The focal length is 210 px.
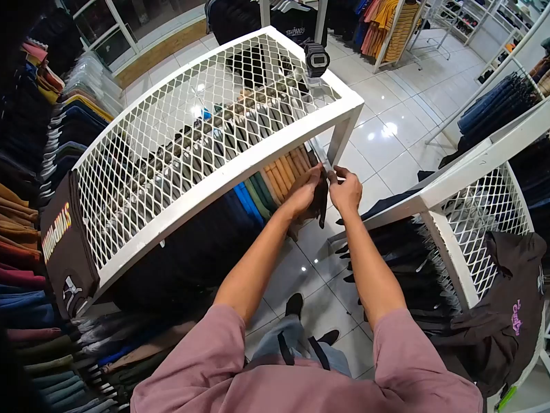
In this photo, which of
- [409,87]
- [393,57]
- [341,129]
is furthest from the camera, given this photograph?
[409,87]

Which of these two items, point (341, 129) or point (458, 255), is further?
point (341, 129)

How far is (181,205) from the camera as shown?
354 mm

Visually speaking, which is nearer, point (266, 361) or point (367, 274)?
point (367, 274)

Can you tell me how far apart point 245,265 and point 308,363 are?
0.378m

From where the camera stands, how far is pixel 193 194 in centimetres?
35.8

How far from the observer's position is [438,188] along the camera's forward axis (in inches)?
10.83

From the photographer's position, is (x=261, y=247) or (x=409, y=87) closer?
(x=261, y=247)

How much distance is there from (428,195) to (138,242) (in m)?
0.541

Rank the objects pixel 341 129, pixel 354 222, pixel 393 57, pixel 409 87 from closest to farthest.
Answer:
pixel 354 222, pixel 341 129, pixel 393 57, pixel 409 87

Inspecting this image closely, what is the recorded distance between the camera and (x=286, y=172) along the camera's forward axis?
0.585m

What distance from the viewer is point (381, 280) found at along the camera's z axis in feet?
1.112

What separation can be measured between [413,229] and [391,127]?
5036 mm

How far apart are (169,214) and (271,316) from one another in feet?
3.829

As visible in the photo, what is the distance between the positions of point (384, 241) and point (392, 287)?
0.268 metres

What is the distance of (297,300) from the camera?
4.139 ft

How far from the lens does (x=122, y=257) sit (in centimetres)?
34.1

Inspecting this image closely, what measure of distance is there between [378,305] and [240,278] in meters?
0.259

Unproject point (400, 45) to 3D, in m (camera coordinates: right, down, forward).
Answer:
(1.123, -1.557, 1.303)

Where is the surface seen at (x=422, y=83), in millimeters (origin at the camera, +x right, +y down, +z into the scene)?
(1551, -1364, 1594)

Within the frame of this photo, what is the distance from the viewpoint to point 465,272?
0.266 m

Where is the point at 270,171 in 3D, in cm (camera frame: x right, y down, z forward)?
(-1.3, -9.8, 58.6)

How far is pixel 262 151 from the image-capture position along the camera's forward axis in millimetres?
358
